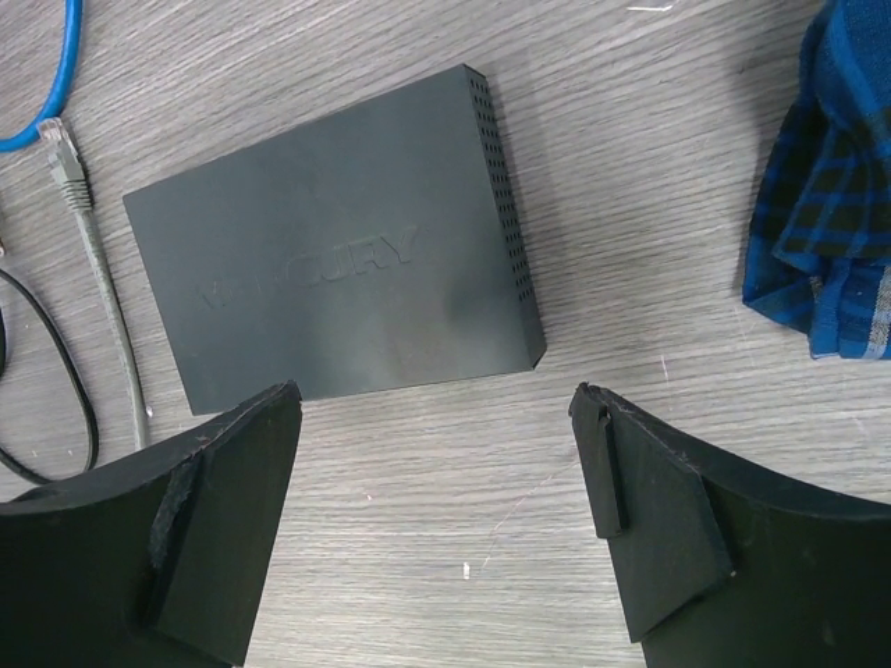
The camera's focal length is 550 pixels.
Input: Distance, please: fingertips to the blue checked cloth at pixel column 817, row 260.
Output: Approximately 0.106m
